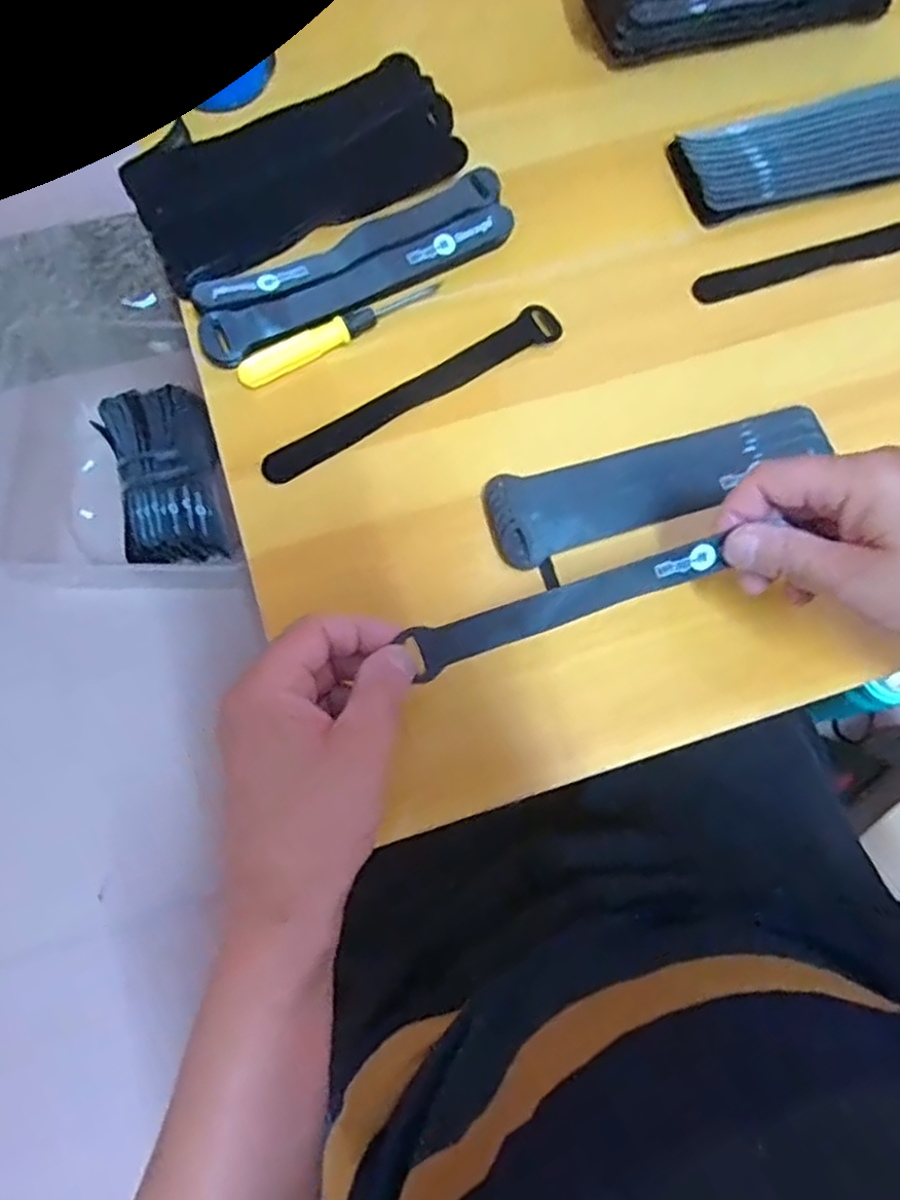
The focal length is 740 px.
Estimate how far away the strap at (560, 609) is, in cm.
35.5
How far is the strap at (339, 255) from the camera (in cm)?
44.3
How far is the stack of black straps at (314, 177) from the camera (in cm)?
46.0
